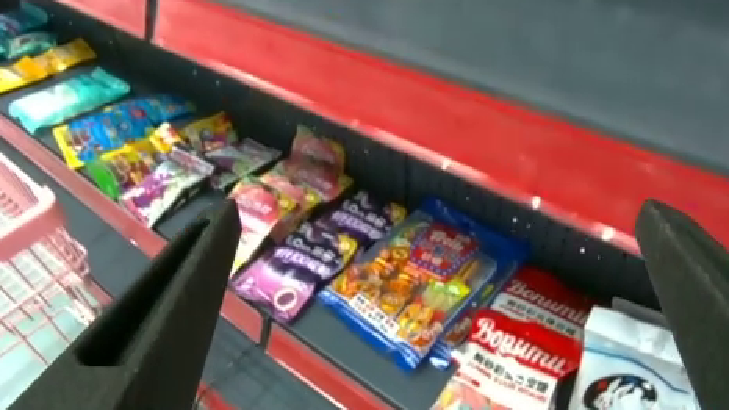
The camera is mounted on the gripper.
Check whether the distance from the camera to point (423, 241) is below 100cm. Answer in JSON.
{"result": true}
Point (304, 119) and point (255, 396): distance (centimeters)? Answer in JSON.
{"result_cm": 55.8}
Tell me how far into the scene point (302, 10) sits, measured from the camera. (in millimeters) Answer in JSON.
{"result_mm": 318}
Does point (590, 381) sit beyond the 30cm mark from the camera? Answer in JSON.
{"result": true}
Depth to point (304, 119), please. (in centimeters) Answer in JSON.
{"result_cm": 89.7}
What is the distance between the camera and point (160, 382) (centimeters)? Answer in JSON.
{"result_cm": 8.5}
